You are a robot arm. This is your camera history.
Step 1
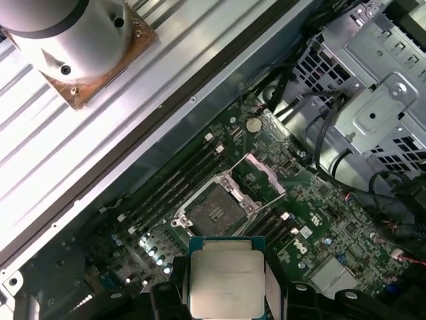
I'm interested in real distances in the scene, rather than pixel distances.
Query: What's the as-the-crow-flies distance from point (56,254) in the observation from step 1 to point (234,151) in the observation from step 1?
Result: 0.226 m
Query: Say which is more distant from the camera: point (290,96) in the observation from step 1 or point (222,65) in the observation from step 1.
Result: point (290,96) in the observation from step 1
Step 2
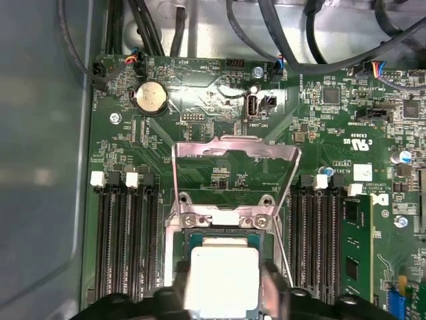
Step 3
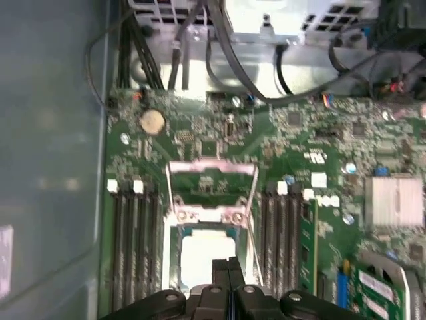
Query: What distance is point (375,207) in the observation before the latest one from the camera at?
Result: 0.179 m
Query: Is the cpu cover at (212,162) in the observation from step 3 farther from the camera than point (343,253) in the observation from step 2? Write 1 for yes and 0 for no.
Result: 1
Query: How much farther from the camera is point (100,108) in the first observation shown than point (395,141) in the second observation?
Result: 0.190 m
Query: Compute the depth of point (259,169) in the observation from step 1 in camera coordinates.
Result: 0.342 m
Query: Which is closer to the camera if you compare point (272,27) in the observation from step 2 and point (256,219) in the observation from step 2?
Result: point (272,27) in the observation from step 2
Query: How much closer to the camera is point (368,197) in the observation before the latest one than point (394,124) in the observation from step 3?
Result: 0.087 m
